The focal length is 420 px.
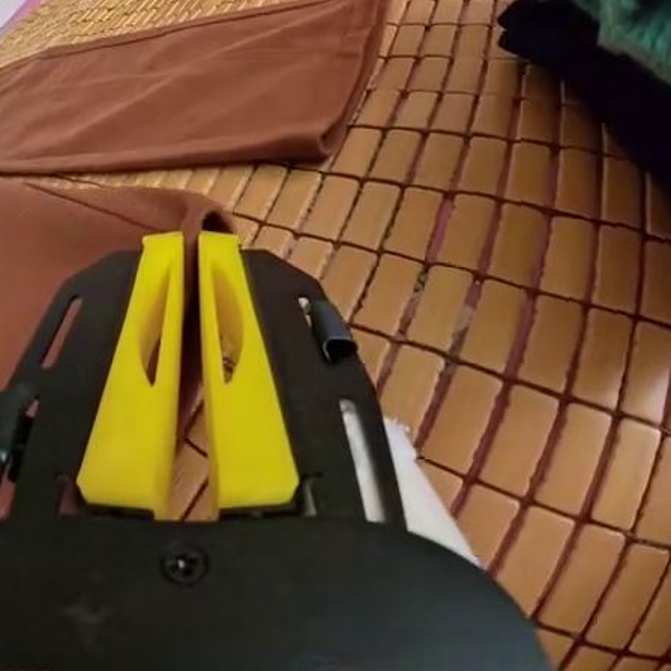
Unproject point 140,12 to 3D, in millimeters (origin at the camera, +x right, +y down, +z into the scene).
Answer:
(-241, -442, 419)

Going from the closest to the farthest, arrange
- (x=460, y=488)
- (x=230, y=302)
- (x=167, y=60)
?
(x=230, y=302) → (x=460, y=488) → (x=167, y=60)

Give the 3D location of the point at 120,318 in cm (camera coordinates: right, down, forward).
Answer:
(-4.3, -0.2, 7.9)

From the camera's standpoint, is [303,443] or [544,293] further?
[544,293]

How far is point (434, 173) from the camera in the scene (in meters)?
0.203

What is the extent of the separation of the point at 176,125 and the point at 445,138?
0.195 metres

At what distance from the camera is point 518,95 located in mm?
209

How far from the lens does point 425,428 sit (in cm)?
16.4

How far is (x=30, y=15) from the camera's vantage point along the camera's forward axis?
0.702 meters

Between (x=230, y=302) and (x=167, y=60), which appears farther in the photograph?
(x=167, y=60)

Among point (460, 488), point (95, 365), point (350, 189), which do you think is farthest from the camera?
point (350, 189)

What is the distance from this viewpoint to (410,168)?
0.208 meters

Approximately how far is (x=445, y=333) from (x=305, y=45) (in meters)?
0.236

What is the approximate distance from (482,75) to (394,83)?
56 mm

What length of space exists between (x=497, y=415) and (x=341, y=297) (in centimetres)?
8.2

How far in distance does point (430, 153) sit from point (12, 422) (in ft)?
0.695

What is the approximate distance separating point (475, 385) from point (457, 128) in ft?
0.434

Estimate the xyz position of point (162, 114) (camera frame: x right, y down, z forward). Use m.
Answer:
(-0.128, -0.172, 0.279)

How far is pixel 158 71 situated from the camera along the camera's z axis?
310 millimetres

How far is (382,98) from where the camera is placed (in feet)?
0.770

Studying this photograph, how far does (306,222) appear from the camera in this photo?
211mm

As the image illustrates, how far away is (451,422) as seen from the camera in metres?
0.162

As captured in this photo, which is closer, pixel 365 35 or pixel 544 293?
pixel 544 293
